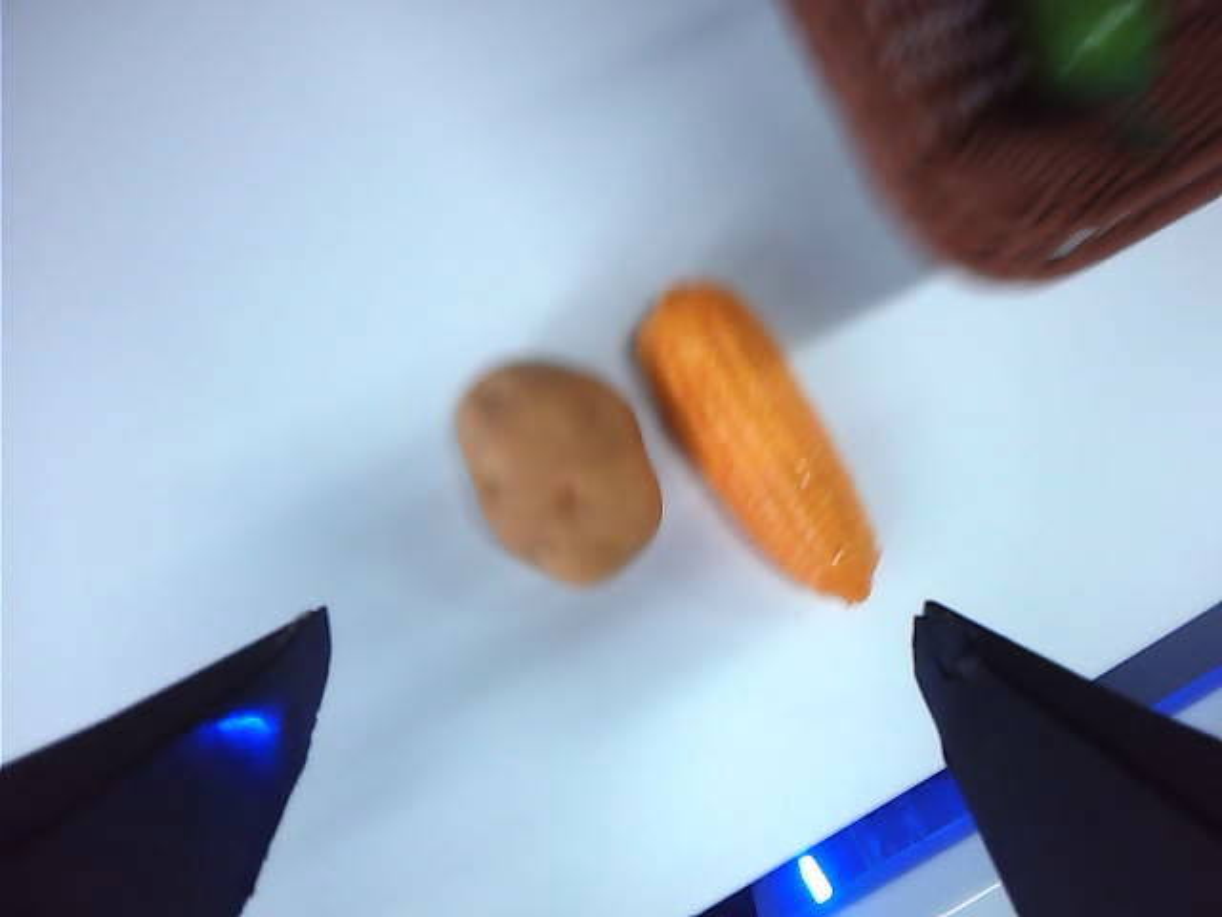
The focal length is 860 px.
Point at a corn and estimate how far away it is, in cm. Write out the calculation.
Pixel: (736, 409)
Edge pixels: (706, 479), (816, 417)
Apparent span = √((816 - 706)² + (479 - 417)²) = 126 px
Real span ≈ 4.5 cm
Distance = focal length · real span / apparent span = 860 · 4.5 / 126 = 30.7 cm
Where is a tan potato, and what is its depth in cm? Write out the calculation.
Pixel: (554, 447)
Edge pixels: (480, 497), (643, 443)
Apparent span = √((643 - 480)² + (497 - 443)²) = 172 px
Real span ≈ 5.9 cm
Distance = focal length · real span / apparent span = 860 · 5.9 / 172 = 29.5 cm
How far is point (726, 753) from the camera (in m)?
0.33
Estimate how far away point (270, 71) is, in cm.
40.0
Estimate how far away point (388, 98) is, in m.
0.40
